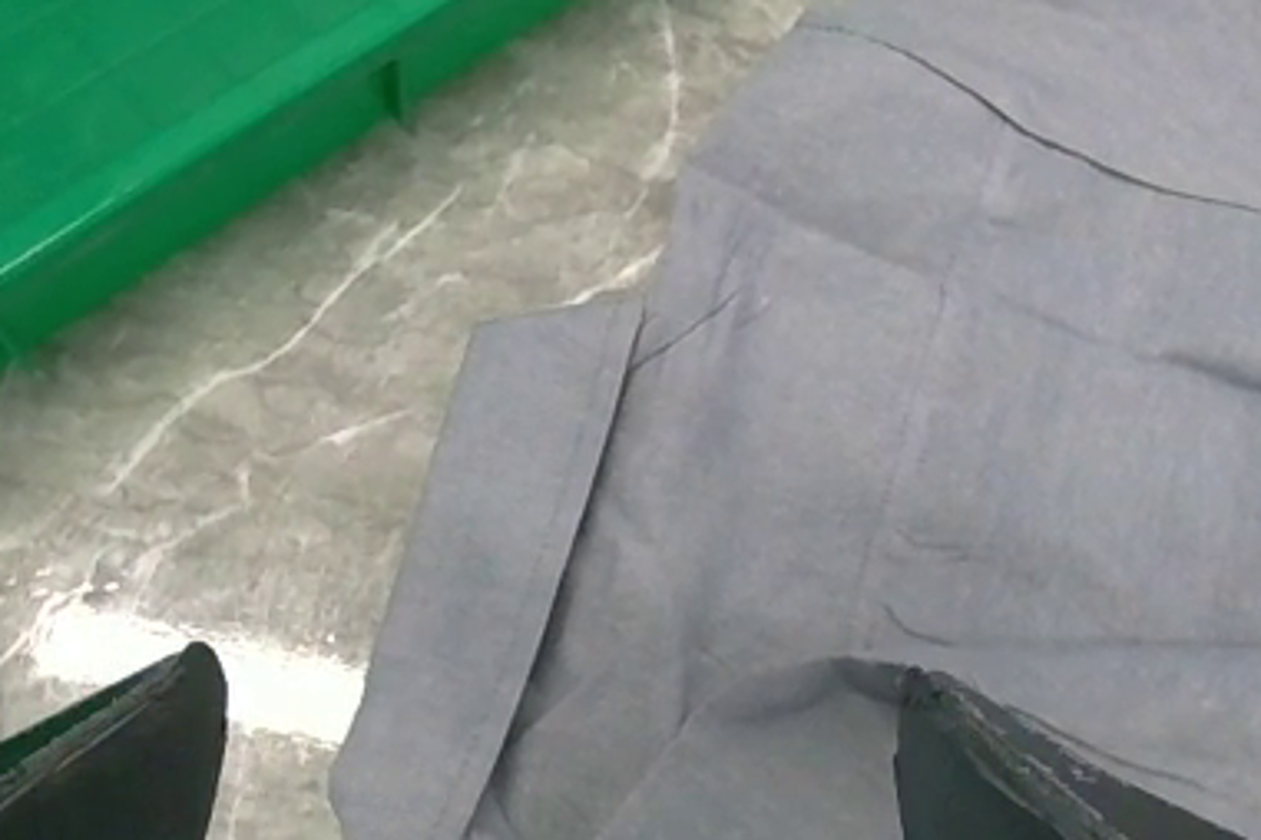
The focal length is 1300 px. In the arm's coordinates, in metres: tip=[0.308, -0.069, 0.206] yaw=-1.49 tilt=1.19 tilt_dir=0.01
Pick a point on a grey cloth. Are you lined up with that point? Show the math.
Grey cloth: pixel (1050, 372)
Spot straight below the gripper: (463, 817)
Gap right in the image ~ 0.169 m
Gap up in the image ~ 0.136 m
Image right, in the arm's axes = (cos(yaw), sin(yaw)) = (cos(-1.49), sin(-1.49)) = (0.081, -0.997)
Image up, in the arm's axes = (-sin(yaw), cos(yaw)) = (0.997, 0.081)
Move = gap right * image right + gap up * image up = 0.169 * (0.081, -0.997) + 0.136 * (0.997, 0.081) = (0.149, -0.157) m
Target = tip + move = (0.308, -0.069) + (0.149, -0.157) = (0.457, -0.226) m
Length of the move = sqrt(0.149**2 + (-0.157)**2) = 0.216 m
Lined up (within 0.02 m)? 0.216 >= 0.02, so no
